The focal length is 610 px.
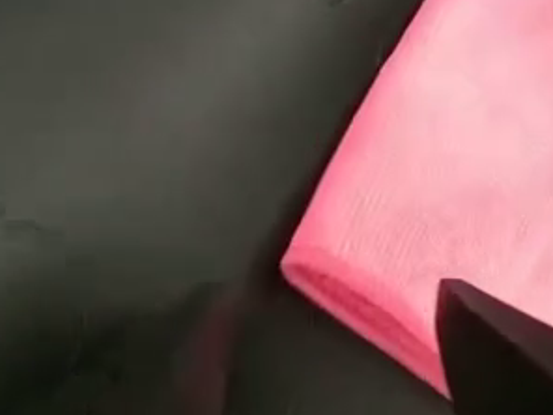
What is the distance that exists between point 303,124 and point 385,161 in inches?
1.07

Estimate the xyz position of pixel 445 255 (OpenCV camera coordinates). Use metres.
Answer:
(0.041, 0.011, 0.145)

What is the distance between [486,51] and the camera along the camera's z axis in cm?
16.2

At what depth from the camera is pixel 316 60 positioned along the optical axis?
0.553ft

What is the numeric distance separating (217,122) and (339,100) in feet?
0.12

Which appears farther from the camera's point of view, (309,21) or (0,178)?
(309,21)

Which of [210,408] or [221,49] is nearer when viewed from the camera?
[210,408]

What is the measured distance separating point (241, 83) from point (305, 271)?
5.2 centimetres

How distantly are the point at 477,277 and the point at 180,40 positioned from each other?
9.5cm

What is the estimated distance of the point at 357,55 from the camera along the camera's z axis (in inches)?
6.85

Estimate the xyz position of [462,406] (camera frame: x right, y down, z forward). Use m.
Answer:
(0.029, 0.031, 0.094)

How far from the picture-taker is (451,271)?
0.475 ft

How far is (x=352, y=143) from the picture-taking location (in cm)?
14.9

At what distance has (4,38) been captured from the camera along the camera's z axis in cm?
13.8

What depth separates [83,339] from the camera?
0.13 metres

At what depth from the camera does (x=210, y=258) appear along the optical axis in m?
0.15

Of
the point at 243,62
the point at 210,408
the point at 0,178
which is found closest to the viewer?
the point at 210,408

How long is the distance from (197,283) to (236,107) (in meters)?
0.05

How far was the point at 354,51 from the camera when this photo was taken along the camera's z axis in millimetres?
174

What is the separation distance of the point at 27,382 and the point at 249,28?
0.335 ft

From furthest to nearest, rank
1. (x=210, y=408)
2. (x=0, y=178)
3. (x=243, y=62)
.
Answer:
1. (x=243, y=62)
2. (x=0, y=178)
3. (x=210, y=408)

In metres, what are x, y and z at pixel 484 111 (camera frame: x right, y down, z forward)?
(0.054, -0.025, 0.157)
